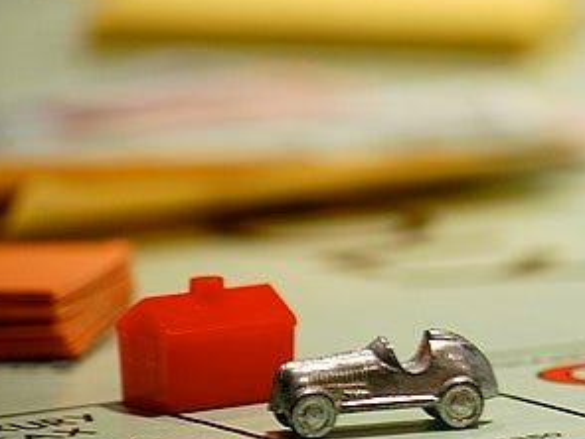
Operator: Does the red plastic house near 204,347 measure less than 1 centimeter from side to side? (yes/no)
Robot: no
